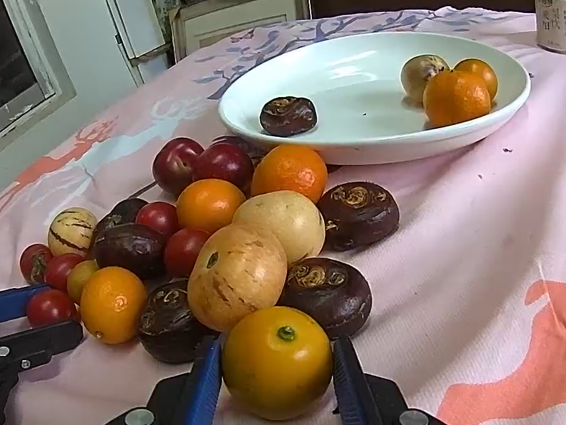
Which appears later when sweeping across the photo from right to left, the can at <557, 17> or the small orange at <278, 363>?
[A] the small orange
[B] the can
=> A
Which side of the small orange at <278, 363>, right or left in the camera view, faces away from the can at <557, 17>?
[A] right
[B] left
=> B
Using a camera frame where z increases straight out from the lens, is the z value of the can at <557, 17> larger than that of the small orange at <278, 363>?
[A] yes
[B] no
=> A
